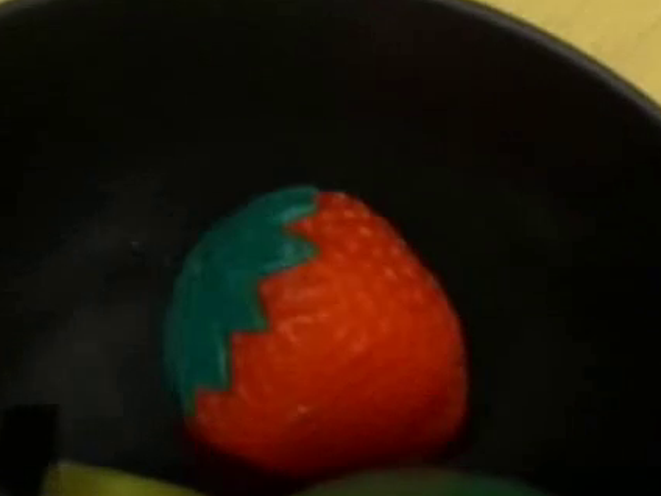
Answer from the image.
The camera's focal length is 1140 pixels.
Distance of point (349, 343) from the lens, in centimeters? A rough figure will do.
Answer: 18
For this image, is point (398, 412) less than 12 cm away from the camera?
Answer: no
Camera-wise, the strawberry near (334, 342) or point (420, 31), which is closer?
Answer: point (420, 31)
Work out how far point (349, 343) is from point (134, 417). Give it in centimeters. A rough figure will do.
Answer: 4
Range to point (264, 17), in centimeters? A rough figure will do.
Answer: 15
